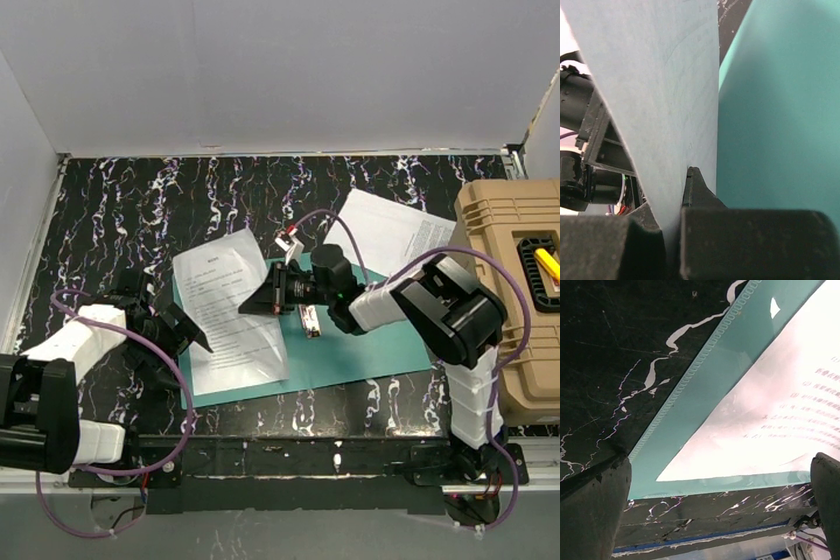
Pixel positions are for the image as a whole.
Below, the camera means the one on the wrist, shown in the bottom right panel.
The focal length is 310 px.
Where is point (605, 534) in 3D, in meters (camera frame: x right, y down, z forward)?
(-0.036, 0.044, 0.122)

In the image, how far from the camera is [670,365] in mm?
107

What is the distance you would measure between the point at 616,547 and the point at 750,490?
0.450 ft

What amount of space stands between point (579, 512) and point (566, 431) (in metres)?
0.034

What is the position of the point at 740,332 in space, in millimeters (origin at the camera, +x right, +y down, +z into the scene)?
(14, -29, 103)

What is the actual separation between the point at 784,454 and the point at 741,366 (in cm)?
11.3

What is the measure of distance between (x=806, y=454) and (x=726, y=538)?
23.2 cm

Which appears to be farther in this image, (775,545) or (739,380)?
(775,545)

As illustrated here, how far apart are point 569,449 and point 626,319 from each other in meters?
0.068

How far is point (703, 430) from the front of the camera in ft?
0.498

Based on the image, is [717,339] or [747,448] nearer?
[717,339]

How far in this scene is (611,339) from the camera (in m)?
0.091

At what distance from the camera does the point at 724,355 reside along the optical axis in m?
0.110

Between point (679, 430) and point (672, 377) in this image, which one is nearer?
point (672, 377)

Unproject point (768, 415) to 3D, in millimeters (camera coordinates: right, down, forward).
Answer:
(35, -2, 156)

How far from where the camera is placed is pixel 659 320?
90mm

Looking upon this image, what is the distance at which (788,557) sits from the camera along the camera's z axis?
2.918ft

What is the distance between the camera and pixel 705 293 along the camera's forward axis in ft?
0.285

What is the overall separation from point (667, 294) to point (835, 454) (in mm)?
197

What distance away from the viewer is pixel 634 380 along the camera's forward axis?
0.108 m

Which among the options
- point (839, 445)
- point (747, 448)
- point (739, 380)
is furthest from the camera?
point (839, 445)

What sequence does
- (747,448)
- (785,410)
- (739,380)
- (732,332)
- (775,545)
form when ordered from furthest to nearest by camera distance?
(775,545) → (747,448) → (785,410) → (739,380) → (732,332)

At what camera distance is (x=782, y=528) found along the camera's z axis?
20.08 inches
